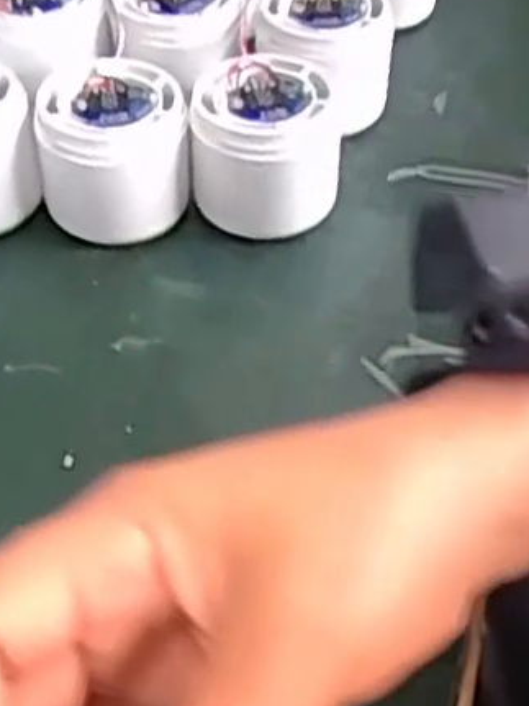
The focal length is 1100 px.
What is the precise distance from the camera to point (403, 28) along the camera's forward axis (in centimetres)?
55.4

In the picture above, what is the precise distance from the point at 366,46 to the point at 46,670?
1.065ft

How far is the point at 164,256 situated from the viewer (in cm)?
43.4

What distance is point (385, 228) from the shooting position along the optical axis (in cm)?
44.4

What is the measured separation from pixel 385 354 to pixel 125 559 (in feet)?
0.649

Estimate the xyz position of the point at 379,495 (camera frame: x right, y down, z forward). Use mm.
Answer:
(24, 30, 229)

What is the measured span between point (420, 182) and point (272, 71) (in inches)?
3.23

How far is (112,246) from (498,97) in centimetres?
19.8

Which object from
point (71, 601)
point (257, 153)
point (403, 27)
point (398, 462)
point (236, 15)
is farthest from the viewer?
point (403, 27)

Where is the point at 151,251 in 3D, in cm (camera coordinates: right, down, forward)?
(-4.5, -4.0, 43.6)

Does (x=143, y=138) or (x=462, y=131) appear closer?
(x=143, y=138)

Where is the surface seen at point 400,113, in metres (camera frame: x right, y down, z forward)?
(0.062, -0.109, 0.505)

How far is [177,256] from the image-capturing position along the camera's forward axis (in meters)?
0.435

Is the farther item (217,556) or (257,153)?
(257,153)

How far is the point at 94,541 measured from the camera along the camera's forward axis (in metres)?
0.214

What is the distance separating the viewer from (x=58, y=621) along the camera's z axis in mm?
211

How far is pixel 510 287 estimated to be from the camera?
25.2cm

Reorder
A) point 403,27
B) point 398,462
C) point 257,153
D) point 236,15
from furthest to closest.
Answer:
point 403,27, point 236,15, point 257,153, point 398,462

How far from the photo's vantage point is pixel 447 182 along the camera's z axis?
0.474 metres

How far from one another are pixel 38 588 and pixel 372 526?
68 millimetres

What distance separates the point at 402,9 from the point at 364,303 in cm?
20.6

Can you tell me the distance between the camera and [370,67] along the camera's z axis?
472 millimetres

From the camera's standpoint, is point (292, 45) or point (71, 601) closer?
point (71, 601)
